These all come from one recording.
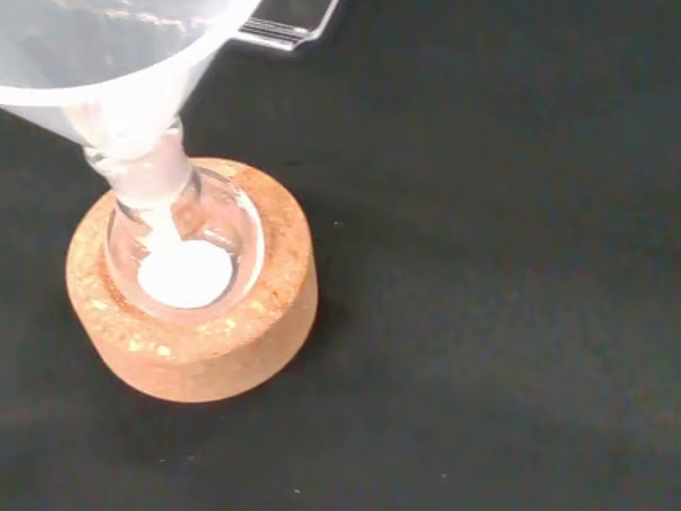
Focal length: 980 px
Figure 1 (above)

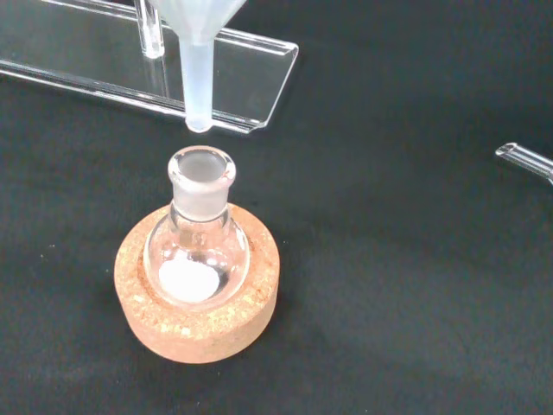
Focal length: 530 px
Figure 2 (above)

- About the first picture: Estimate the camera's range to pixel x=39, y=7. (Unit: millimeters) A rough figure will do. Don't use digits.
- Two hundred forty-four millimetres
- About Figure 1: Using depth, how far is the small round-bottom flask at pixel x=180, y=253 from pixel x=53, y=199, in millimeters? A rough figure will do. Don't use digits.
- Ninety-four millimetres
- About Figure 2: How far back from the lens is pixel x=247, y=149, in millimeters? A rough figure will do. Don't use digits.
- Three hundred forty-eight millimetres
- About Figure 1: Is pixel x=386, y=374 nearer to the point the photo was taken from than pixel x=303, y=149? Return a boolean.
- True
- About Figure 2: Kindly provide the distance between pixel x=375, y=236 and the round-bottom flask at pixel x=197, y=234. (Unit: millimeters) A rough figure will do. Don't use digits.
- One hundred twenty-five millimetres
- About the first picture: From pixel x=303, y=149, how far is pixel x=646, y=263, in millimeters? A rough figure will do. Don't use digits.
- One hundred thirty-one millimetres
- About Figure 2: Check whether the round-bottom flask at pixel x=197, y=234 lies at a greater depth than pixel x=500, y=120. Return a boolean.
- False
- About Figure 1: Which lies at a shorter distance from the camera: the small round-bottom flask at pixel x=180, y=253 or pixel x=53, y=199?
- The small round-bottom flask at pixel x=180, y=253
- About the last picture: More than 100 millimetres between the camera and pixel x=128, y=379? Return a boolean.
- True
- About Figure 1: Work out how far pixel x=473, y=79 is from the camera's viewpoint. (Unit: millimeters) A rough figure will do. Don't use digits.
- Three hundred ninety-one millimetres
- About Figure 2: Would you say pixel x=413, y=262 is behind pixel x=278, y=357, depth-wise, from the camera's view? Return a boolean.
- True
